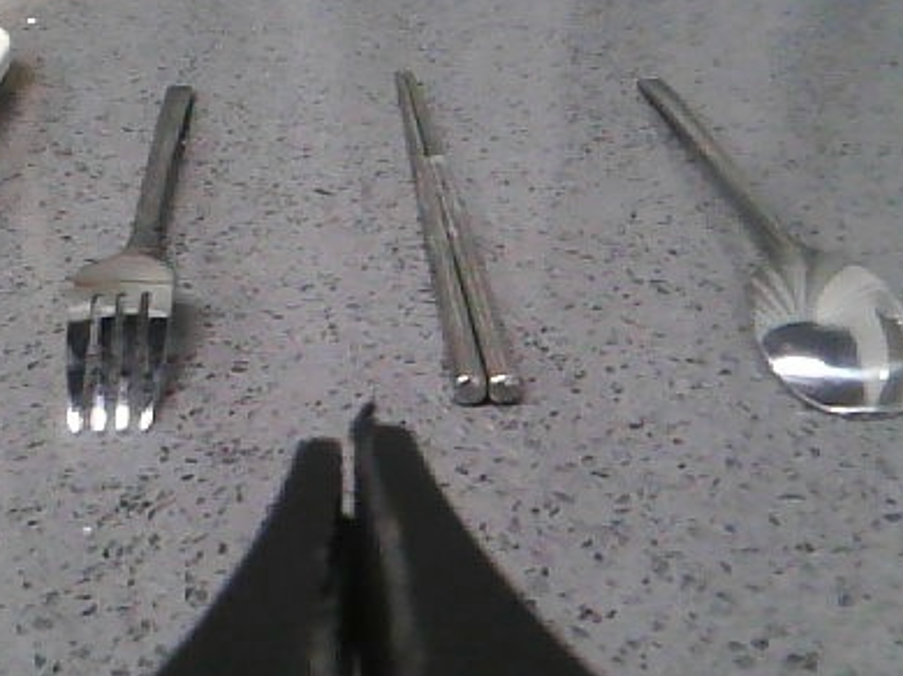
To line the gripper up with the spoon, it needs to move eleven centimetres right.
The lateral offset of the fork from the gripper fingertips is five centimetres left.
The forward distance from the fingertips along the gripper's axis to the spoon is thirteen centimetres.
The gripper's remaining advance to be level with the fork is thirteen centimetres.
